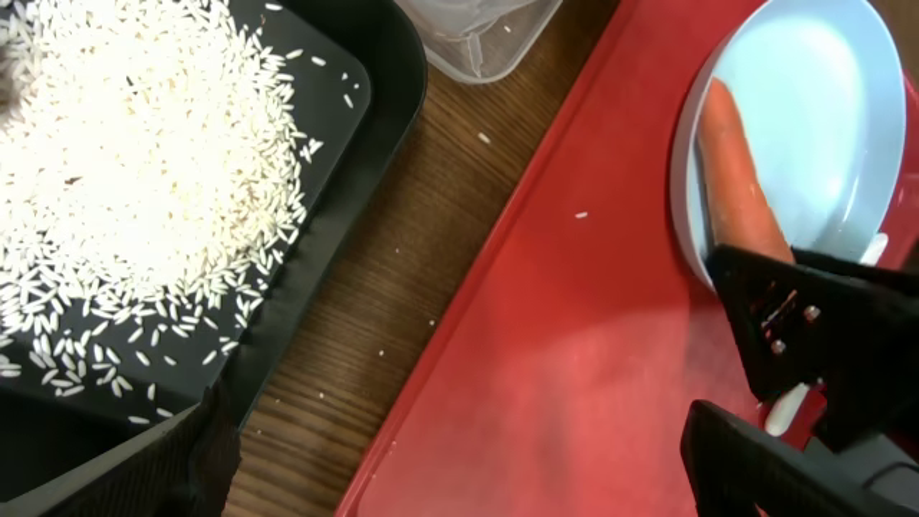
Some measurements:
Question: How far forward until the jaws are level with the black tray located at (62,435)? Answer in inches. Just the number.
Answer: 1.8

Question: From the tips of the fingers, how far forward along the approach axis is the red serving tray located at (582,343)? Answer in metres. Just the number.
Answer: 0.137

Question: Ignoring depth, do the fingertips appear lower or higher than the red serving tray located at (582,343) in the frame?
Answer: lower

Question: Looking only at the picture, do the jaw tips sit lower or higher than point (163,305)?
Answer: lower

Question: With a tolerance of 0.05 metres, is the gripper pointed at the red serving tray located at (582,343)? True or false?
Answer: false

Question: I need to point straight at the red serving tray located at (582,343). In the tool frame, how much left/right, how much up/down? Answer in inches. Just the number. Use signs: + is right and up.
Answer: 2.6, -3.1

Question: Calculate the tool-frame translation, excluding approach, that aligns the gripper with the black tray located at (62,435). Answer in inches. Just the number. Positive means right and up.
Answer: -5.3, -2.0

